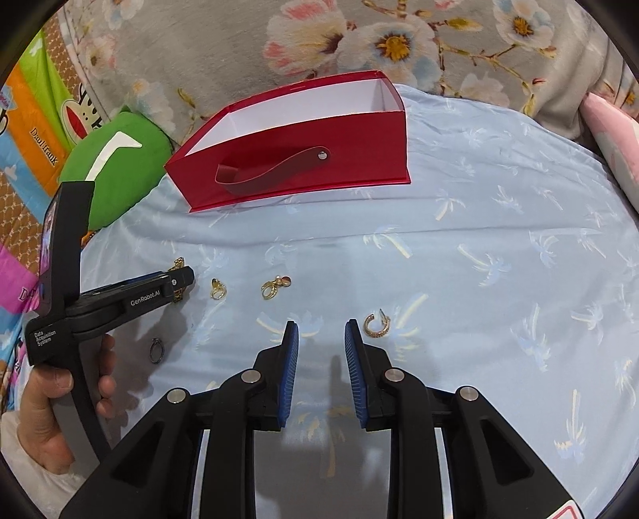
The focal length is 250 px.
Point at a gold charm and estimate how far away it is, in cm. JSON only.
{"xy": [269, 289], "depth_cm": 20.7}
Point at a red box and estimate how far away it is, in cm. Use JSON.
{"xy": [334, 132], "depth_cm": 23.3}
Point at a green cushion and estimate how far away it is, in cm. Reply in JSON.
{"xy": [131, 172], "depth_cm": 44.2}
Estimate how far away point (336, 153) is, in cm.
25.6
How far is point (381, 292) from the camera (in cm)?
18.4
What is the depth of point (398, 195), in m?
0.26
